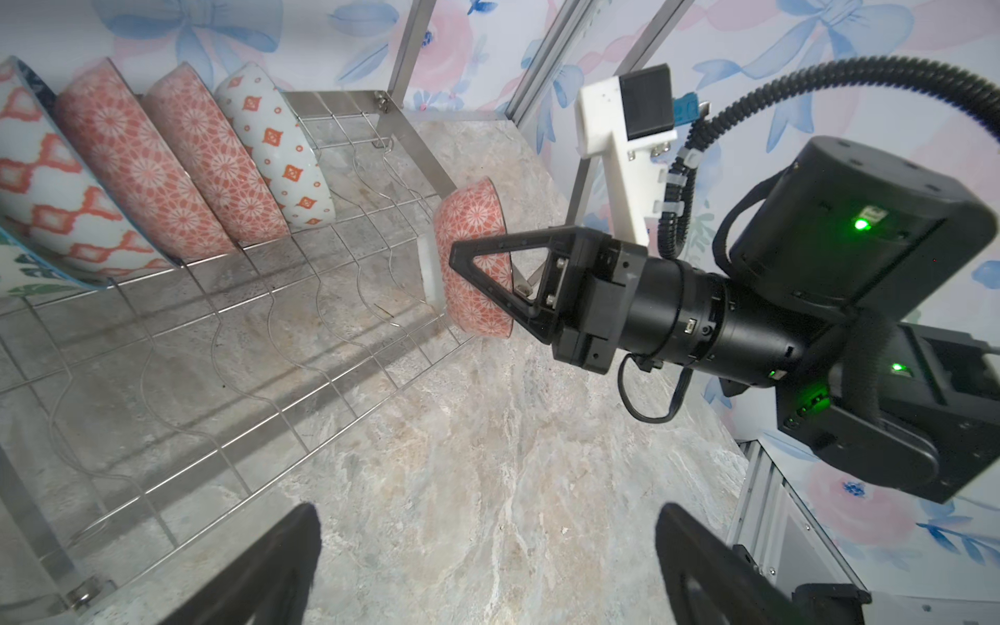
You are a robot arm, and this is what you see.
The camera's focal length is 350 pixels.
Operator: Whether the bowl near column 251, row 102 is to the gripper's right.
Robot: no
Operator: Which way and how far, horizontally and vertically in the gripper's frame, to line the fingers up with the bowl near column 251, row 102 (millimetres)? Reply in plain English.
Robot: To center the bowl near column 251, row 102 on the tool axis, the gripper moves 156 millimetres left and 104 millimetres up.
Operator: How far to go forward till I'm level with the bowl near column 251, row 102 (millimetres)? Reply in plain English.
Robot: The axial distance from the jaws to the bowl near column 251, row 102 is 208 millimetres.
